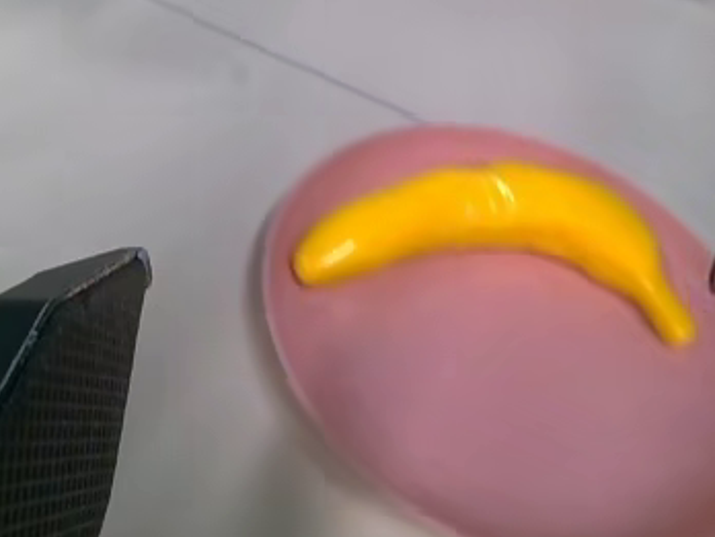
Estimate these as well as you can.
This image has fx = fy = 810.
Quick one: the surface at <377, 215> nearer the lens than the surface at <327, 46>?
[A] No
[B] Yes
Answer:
B
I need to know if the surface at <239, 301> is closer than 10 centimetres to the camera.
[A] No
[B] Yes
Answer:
A
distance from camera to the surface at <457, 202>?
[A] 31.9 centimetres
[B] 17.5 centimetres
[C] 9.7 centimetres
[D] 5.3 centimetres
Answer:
A
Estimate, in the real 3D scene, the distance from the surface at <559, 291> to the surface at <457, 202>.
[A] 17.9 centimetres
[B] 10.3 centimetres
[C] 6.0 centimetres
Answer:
C
